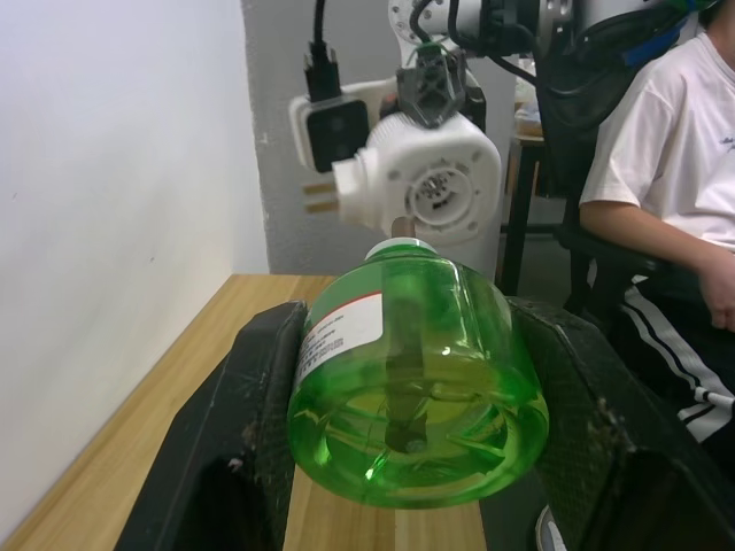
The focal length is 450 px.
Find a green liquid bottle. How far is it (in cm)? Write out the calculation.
Pixel: (392, 379)
Opposite edges: (296, 373), (534, 373)
Apparent size = 534 - 296 = 238 px
Actual size: about 3.8 cm
Distance = focal length * actual size / apparent size = 450 * 3.8 / 238 = 7.2 cm
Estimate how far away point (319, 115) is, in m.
0.249
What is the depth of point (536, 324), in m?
0.077
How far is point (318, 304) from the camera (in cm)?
8.7
